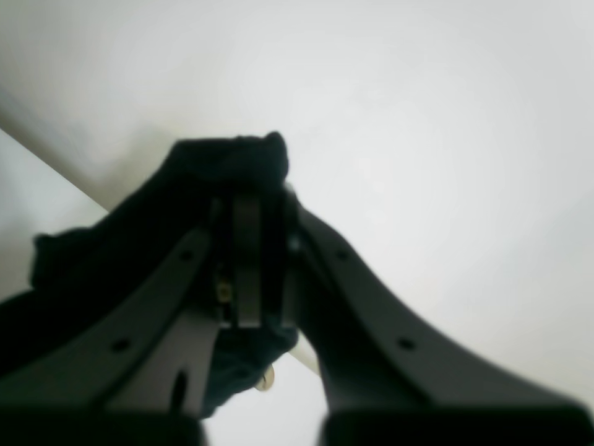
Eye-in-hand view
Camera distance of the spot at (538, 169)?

55.7 cm

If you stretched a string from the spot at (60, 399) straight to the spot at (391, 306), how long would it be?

5.7 cm

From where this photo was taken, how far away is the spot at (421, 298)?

69.3 cm

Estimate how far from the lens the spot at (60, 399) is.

4.4 cm

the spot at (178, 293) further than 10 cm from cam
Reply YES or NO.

NO

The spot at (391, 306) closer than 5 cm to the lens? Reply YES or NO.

NO

